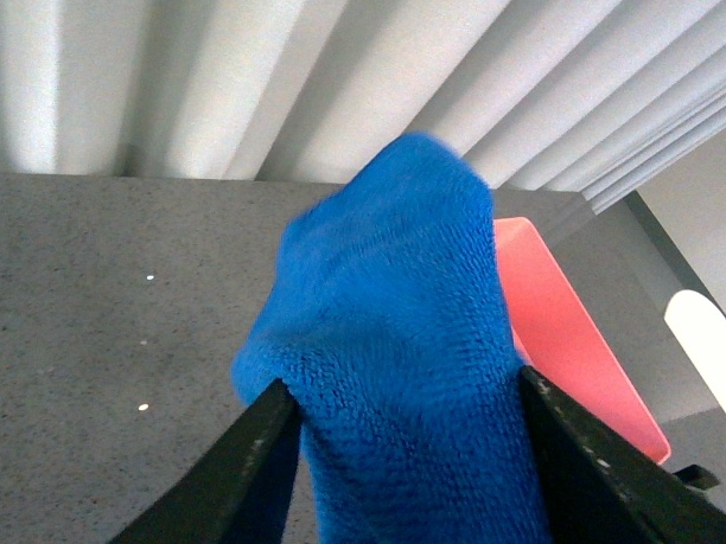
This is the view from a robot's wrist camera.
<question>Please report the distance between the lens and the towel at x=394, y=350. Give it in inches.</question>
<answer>Its depth is about 4 in.</answer>
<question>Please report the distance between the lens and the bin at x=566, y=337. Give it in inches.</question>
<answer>Its depth is about 24 in.</answer>
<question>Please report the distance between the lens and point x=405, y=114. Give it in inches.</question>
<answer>Its depth is about 22 in.</answer>
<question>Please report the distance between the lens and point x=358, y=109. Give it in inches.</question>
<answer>Its depth is about 21 in.</answer>
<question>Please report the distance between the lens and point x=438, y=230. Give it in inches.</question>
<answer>Its depth is about 5 in.</answer>
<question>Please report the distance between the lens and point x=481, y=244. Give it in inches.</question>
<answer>Its depth is about 5 in.</answer>
